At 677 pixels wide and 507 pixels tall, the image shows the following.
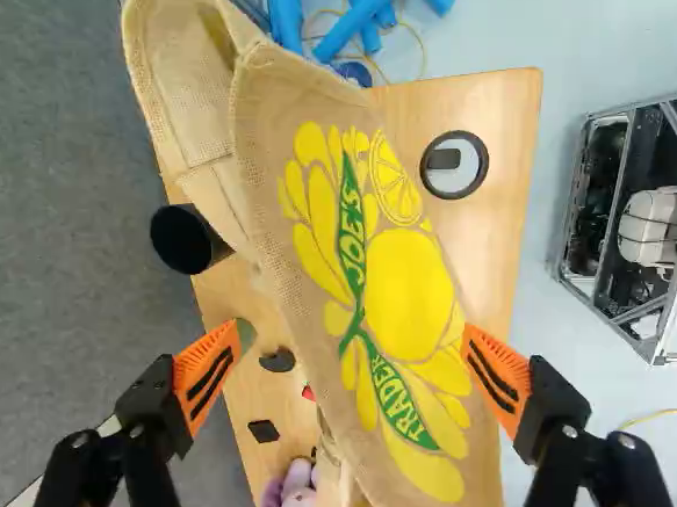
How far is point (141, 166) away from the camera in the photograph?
20.84 inches

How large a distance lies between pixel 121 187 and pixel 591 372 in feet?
5.517

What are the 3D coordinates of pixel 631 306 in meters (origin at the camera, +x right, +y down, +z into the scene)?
(0.749, 0.136, 0.660)

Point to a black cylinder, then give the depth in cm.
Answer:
(186, 239), 39.6 cm

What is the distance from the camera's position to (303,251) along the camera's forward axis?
0.670 ft

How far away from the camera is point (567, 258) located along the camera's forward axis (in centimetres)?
94.2

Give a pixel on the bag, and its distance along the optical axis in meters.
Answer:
(415, 295), 0.352 meters

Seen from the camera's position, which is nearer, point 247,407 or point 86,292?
point 86,292

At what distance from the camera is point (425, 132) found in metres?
0.399

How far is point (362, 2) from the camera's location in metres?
0.838

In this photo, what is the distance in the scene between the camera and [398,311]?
1.071 ft

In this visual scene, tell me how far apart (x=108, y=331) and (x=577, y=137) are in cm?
137.0

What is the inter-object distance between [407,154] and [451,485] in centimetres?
39.6

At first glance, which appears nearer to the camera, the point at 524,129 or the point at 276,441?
the point at 524,129

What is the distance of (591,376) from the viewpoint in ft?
3.585

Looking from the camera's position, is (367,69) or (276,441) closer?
(276,441)

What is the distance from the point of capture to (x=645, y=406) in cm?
105.9

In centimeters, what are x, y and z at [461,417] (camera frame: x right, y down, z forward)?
(13.9, 18.5, 29.6)

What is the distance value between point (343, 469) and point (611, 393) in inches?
59.47
